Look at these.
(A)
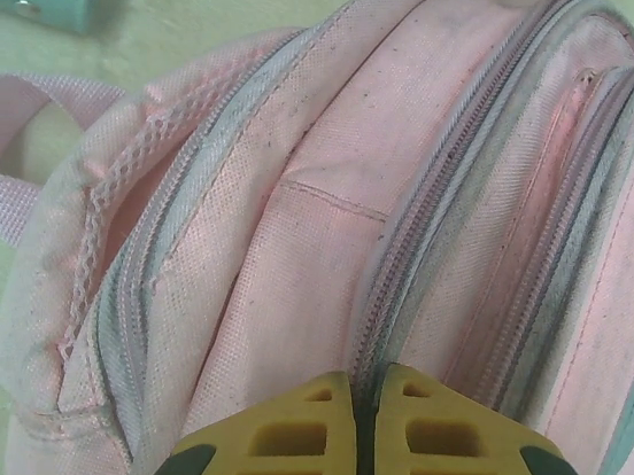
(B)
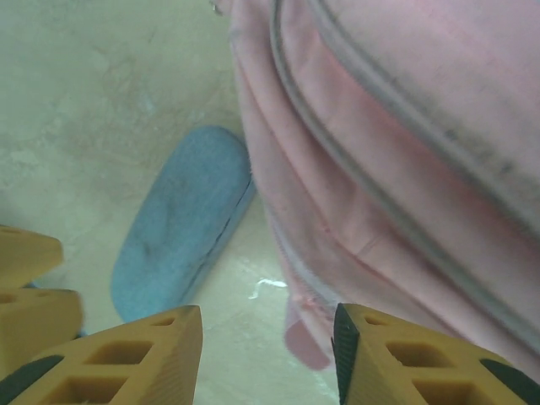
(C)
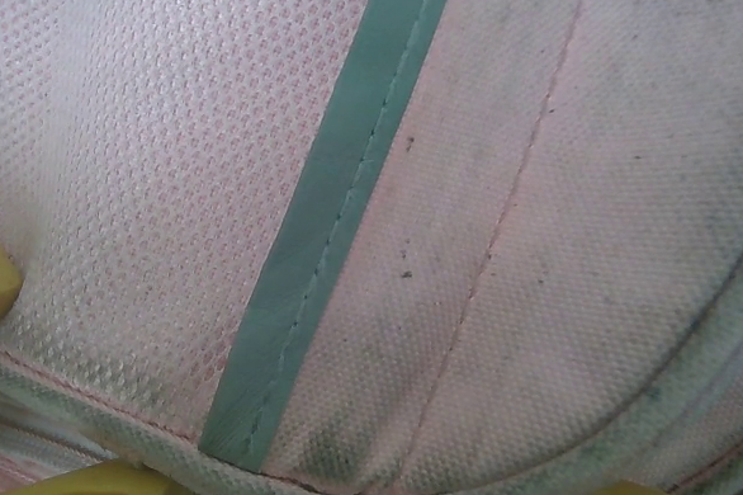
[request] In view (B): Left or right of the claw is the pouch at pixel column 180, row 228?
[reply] Left.
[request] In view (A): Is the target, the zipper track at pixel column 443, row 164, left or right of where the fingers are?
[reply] Right.
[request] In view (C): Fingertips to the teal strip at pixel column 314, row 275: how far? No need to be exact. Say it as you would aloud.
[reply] Five centimetres.
